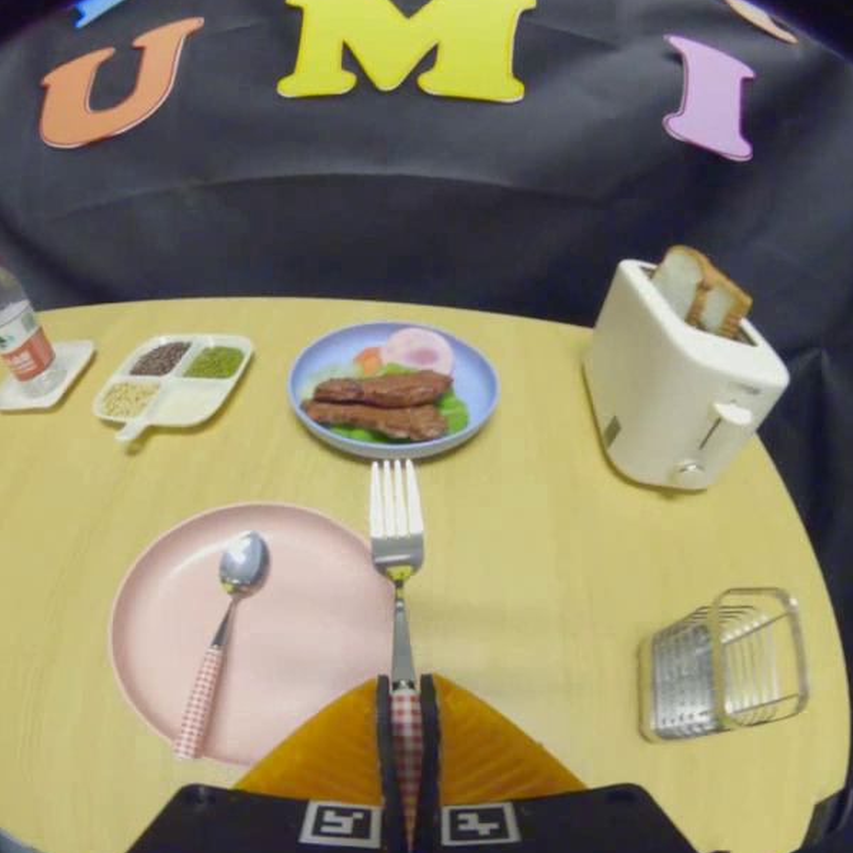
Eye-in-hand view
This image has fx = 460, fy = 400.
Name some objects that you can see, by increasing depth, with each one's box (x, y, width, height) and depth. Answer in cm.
metal wire basket: [640, 587, 170, 155], 27.5 cm
pink plate: [109, 503, 284, 263], 29.4 cm
silver spoon: [174, 532, 95, 227], 30.4 cm
white toaster: [583, 249, 206, 241], 33.0 cm
brown meat: [303, 400, 146, 42], 39.0 cm
white divided tray: [93, 334, 160, 108], 41.2 cm
brown meat: [313, 370, 139, 39], 41.5 cm
blue plate: [286, 321, 213, 138], 47.3 cm

